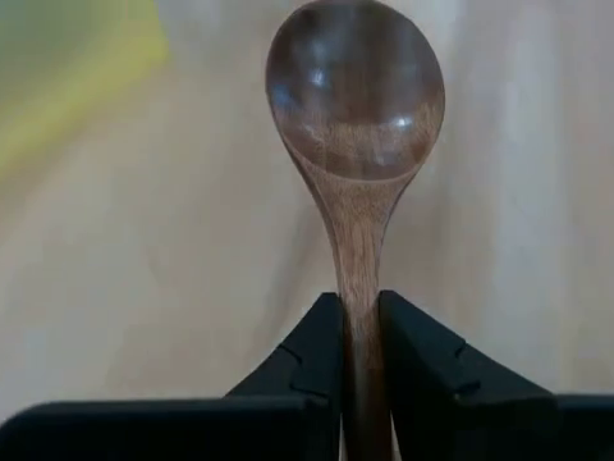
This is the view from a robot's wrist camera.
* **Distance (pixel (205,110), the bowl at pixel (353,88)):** 12.3 centimetres.
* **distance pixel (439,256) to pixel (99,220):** 14.4 centimetres.
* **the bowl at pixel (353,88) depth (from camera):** 11.3 centimetres.
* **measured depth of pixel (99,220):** 18.4 centimetres.
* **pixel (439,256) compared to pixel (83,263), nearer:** Pixel (439,256).
